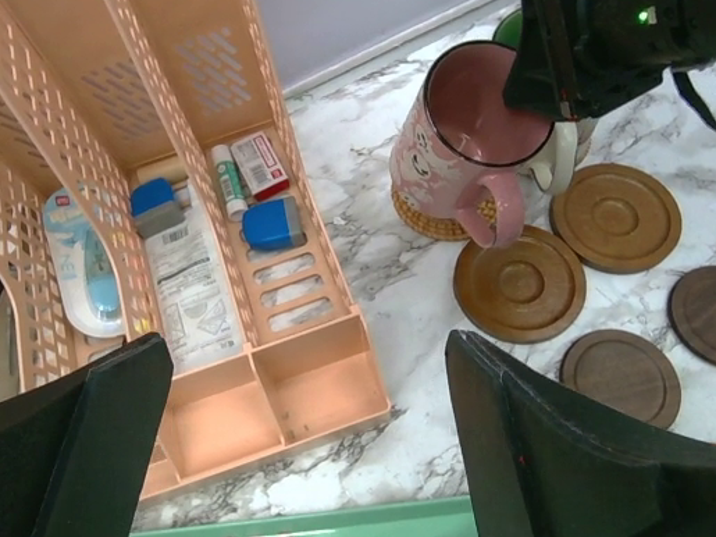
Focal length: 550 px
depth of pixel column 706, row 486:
0.05 m
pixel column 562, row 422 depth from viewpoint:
0.08 m
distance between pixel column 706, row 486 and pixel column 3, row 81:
0.39 m
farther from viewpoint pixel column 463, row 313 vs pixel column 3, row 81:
pixel column 463, row 313
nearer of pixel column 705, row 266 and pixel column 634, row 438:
pixel column 634, row 438
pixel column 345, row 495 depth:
0.41 m
